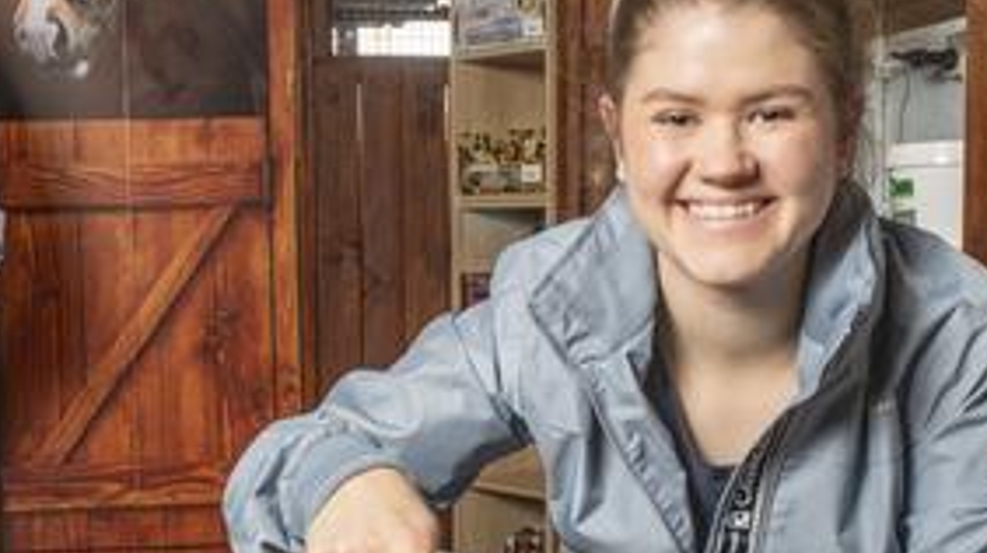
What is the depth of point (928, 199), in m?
1.695
